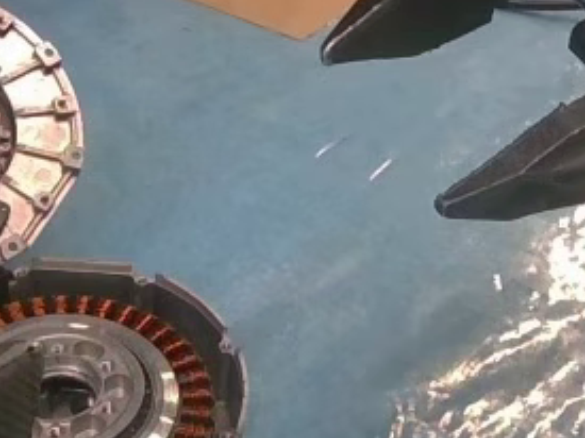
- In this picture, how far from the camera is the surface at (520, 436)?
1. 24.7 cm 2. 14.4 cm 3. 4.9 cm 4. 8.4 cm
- 1
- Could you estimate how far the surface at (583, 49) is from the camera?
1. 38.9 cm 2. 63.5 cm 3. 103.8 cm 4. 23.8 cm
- 4
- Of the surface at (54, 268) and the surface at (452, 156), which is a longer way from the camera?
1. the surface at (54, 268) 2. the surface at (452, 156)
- 2
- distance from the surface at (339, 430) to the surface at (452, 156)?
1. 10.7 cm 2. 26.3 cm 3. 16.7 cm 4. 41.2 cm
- 3
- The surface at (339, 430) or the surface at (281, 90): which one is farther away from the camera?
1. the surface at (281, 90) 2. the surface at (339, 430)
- 1
